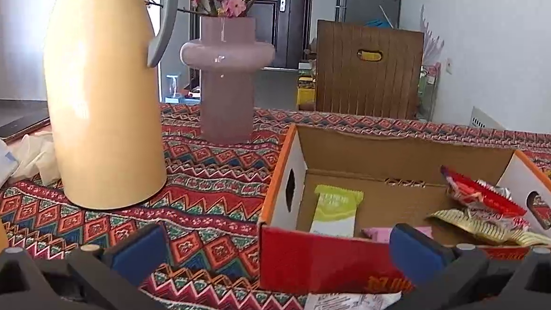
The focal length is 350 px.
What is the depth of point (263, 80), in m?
4.17
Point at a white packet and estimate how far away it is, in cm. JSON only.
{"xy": [349, 306], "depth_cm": 22.7}
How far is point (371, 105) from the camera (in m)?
1.24
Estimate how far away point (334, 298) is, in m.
0.24
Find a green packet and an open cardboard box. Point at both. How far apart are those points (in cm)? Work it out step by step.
Green packet: at (335, 210), depth: about 36.3 cm
Open cardboard box: at (377, 264), depth: about 24.7 cm
Gap in the image plane: about 2.5 cm
Depth gap = 36.3 - 24.7 = 11.6 cm
Total distance = sqrt(gap in the image plane^2 + depth gap^2) = sqrt(2.5^2 + 11.6^2) = 11.9 cm
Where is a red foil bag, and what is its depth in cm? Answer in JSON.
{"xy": [478, 191], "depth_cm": 30.4}
